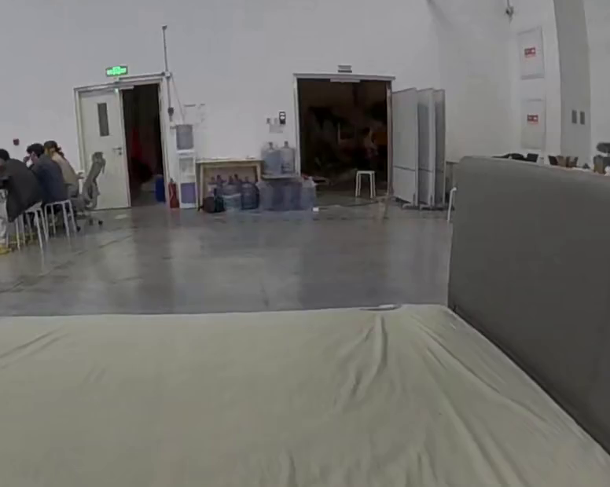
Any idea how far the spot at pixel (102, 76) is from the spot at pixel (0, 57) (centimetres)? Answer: approx. 183 cm
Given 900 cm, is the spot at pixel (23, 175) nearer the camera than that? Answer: yep
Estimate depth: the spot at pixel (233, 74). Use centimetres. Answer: approx. 662 cm
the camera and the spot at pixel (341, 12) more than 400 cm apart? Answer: yep
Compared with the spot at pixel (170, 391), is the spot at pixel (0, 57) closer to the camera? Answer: nope
